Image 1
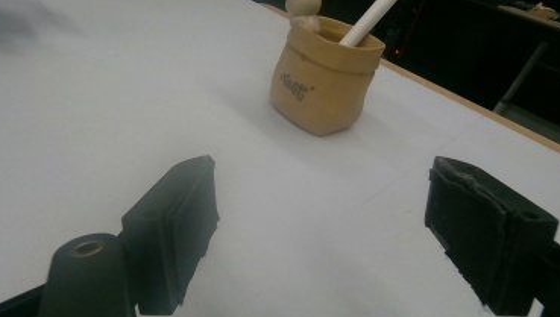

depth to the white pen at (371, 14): 25.1 centimeters.
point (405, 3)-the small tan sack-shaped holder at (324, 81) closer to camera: The small tan sack-shaped holder at (324, 81).
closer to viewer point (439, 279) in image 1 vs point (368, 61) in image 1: Point (439, 279) in image 1.
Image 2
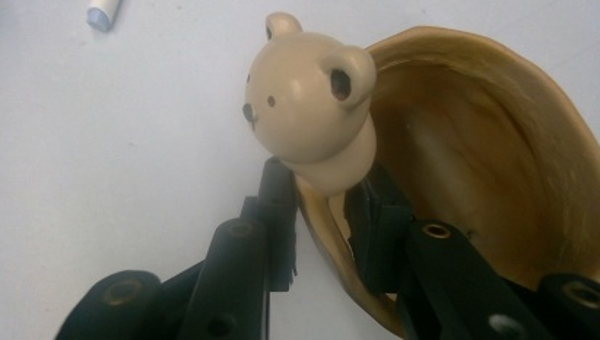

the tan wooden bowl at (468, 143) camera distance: 12.3 centimeters.
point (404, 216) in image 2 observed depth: 7.8 centimeters.
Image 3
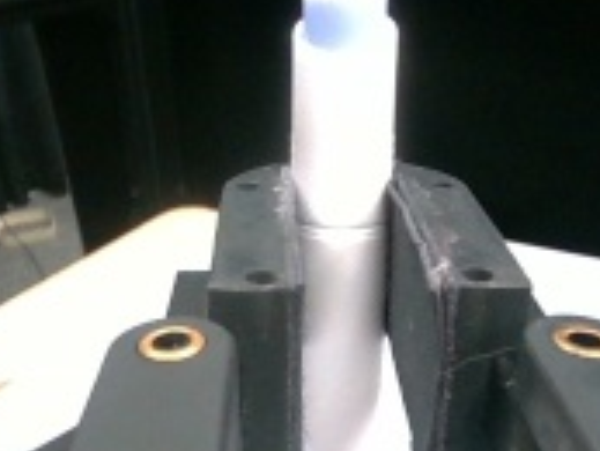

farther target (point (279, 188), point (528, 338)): Point (279, 188).
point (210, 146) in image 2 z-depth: 16.5 centimeters.
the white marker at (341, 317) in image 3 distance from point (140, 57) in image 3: 116.5 centimeters.
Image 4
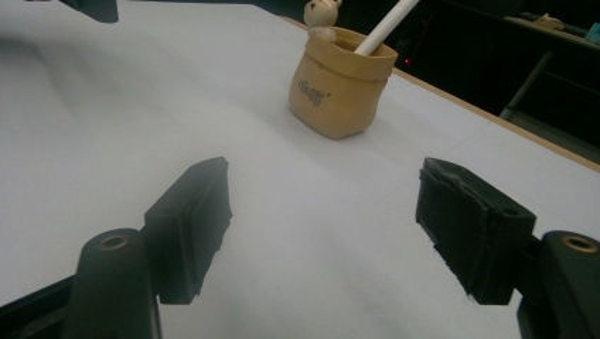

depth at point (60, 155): 19.0 centimeters.
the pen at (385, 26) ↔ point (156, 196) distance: 21.3 centimeters.
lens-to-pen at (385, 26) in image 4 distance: 24.6 centimeters.
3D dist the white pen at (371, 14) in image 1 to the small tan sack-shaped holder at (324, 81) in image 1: 6.3 centimeters.
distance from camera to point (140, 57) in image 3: 121.5 centimeters.
